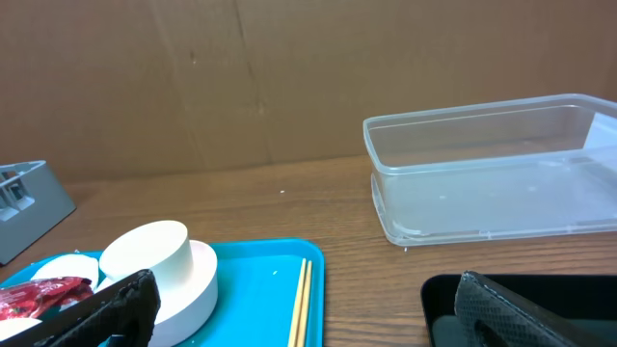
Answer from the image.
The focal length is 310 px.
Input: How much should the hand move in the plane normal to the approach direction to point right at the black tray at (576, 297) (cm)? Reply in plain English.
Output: To center the black tray at (576, 297) on the tool axis, the gripper moves 21.6 centimetres to the right and 12.3 centimetres down.
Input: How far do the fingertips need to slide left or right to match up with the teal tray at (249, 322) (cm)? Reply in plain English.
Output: The left/right gap between the gripper fingers and the teal tray at (249, 322) measures 5.6 centimetres to the left.
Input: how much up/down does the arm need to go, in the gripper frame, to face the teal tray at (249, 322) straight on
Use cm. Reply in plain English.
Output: In the gripper's frame, the teal tray at (249, 322) sits relative to its pointing line, up or down, at 18.8 centimetres down.
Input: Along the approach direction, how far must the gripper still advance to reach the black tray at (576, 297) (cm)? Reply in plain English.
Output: The forward distance from the fingertips along the gripper's axis to the black tray at (576, 297) is 11.4 centimetres.
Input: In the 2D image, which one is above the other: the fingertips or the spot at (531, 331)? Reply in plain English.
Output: In the 2D image, the fingertips are above the spot at (531, 331).
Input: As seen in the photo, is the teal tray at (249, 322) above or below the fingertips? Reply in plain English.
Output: The teal tray at (249, 322) appears below the fingertips in the photo.
